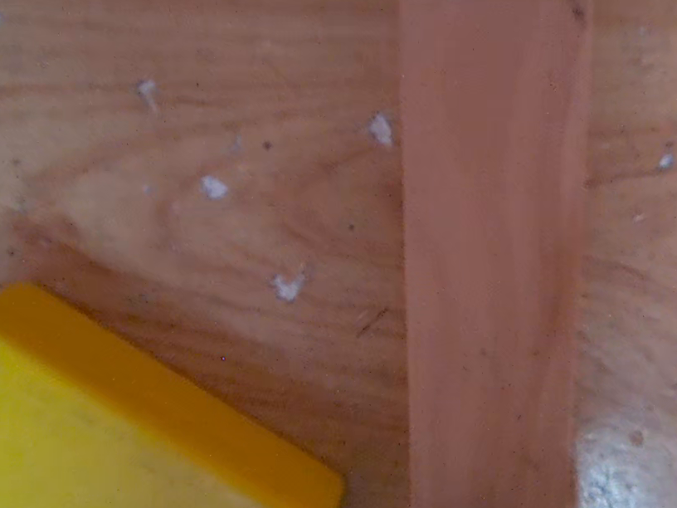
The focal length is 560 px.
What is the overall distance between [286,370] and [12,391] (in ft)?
0.118

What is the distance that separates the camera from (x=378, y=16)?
0.275 feet

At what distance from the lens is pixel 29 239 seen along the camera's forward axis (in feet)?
0.338

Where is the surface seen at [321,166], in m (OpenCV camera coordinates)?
(-0.001, -0.012, 0.090)

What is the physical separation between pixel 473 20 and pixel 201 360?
2.62 inches

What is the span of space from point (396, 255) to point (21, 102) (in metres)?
0.058

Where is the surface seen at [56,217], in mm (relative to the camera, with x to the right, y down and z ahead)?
(-40, -5, 101)

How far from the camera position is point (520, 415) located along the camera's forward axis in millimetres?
79

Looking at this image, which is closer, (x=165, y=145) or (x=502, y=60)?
(x=502, y=60)

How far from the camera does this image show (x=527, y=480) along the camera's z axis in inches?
3.17

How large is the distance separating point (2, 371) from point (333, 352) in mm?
44

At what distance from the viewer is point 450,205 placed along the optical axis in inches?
2.98

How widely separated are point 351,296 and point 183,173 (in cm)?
3.0

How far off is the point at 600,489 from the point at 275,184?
7.4 cm

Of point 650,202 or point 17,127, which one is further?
point 17,127

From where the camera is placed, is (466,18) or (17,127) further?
(17,127)

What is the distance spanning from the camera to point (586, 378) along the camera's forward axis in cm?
8.7

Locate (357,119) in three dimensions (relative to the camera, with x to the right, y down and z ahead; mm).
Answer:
(4, -19, 88)

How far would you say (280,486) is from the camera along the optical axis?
9.2cm

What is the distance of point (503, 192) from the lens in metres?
0.073

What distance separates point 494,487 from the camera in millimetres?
82
